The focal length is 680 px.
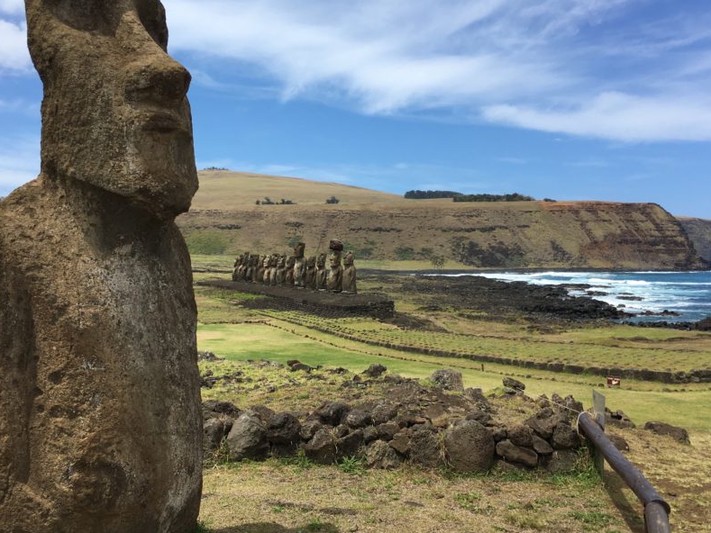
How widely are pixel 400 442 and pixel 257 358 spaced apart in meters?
10.2

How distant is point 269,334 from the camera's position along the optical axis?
964 inches

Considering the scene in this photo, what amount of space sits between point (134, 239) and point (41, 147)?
1.00 metres

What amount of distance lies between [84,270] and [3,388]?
1.00 meters

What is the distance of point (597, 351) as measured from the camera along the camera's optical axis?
23.3 m

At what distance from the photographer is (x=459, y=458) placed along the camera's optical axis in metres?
8.24

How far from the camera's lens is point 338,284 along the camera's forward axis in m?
35.3

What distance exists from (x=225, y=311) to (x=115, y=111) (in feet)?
92.3

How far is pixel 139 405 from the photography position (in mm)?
4783

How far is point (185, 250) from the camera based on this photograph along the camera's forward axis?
567 cm

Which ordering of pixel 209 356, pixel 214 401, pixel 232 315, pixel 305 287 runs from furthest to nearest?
pixel 305 287 > pixel 232 315 > pixel 209 356 > pixel 214 401

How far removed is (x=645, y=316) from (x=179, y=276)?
156 ft

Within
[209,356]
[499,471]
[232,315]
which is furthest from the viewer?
[232,315]

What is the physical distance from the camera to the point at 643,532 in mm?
6490

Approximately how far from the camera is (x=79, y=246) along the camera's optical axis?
479 centimetres

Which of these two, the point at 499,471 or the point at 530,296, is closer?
the point at 499,471

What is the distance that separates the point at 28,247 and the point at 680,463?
829 cm

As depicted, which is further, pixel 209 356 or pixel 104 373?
pixel 209 356

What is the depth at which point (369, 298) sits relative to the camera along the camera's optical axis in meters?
32.8

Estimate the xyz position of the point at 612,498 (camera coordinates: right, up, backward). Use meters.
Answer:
(2.80, -2.54, -7.57)

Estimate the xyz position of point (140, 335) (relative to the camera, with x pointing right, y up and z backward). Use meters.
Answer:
(-1.57, -0.50, -4.88)

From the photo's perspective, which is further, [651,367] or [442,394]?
[651,367]

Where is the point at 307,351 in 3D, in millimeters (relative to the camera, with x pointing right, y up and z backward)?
(-1445, -2567, -20409)
